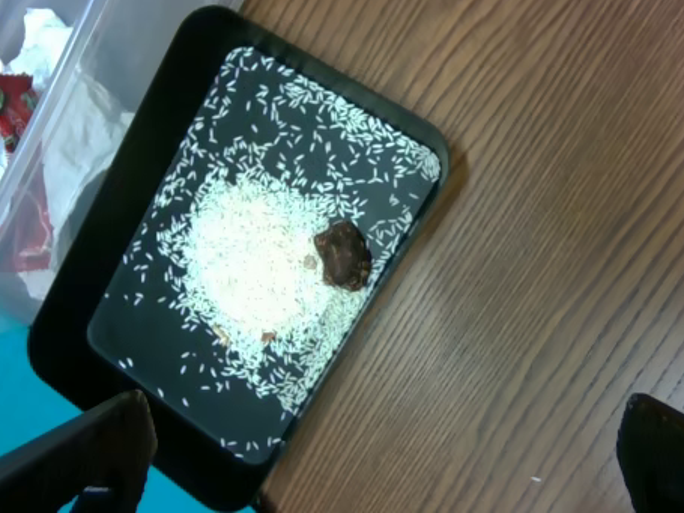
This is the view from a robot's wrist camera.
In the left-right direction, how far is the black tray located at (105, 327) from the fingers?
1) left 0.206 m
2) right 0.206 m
1
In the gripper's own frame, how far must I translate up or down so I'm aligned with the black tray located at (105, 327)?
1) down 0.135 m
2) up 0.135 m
1
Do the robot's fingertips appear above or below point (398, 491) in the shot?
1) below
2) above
2
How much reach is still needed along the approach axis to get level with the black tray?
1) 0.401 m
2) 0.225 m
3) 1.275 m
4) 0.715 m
2
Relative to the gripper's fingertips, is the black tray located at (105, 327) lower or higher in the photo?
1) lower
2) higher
2
